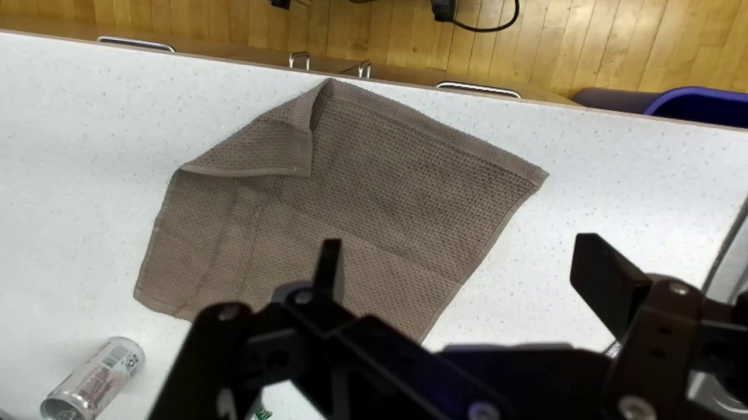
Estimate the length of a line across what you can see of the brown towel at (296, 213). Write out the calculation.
Real size ≈ 33.4 cm
Opposite edges: (179, 169), (466, 278)
Size in the image = √((466 - 179)² + (278 - 169)²) = 307 px
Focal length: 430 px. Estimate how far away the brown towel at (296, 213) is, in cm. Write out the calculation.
Distance = focal length · real size / size in the image = 430 · 33.4 / 307 = 46.8 cm
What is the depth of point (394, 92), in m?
0.413
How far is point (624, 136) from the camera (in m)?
0.404
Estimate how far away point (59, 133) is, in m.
0.465
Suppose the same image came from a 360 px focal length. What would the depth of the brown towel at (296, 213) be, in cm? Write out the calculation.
Distance = focal length · real size / size in the image = 360 · 33.4 / 307 = 39.2 cm
